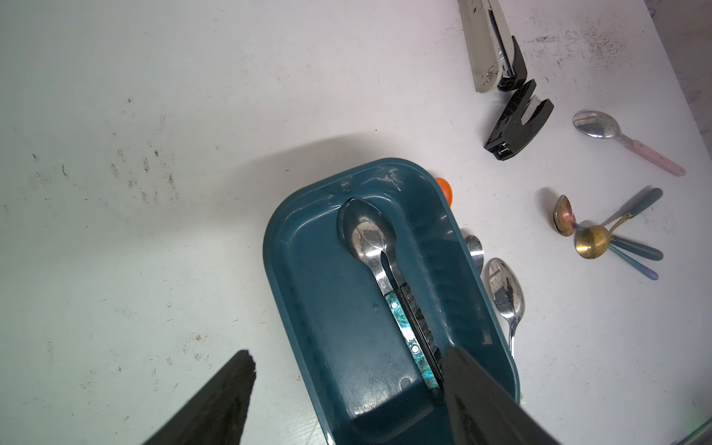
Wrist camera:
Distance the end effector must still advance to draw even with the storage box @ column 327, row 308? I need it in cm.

Roughly 12.4 cm.

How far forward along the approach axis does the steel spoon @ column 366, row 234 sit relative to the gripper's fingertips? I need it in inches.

Roughly 6.2 in.

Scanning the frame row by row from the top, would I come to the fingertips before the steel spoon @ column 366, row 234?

No.

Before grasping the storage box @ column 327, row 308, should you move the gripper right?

No.

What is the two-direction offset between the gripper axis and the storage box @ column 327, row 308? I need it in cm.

Left by 2.5 cm and down by 10.1 cm.

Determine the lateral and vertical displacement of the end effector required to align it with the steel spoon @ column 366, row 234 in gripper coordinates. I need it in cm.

Right by 1.4 cm and down by 3.9 cm.

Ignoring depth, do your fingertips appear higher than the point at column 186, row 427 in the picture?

Yes.

